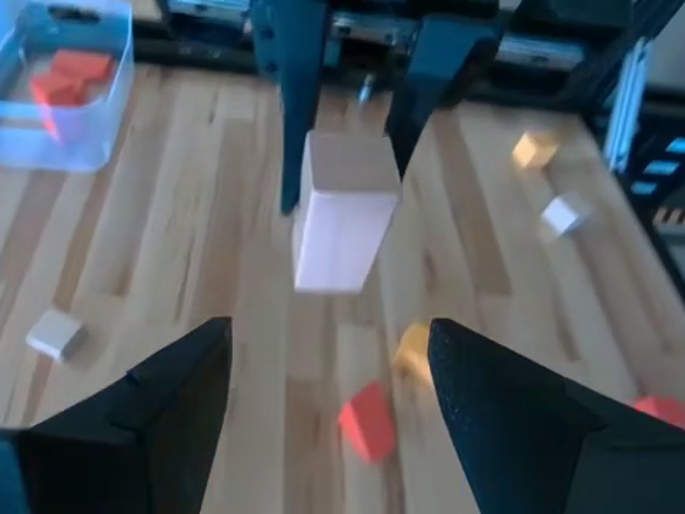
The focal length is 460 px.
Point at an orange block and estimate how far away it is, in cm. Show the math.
Pixel: (367, 426)
Edges: (346, 436), (388, 415)
Size in pixels = sqrt((388 - 346)**2 + (436 - 415)**2) = 47 px
True size ~ 3.5 cm
Distance = focal length * true size / size in pixels = 460 * 3.5 / 47 = 34.3 cm
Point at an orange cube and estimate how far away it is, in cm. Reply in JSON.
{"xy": [87, 64], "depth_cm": 53.0}
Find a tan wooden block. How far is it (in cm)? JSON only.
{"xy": [538, 144], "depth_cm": 54.1}
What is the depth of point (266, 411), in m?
0.352
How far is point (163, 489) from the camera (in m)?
0.063
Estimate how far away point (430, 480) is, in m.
0.338
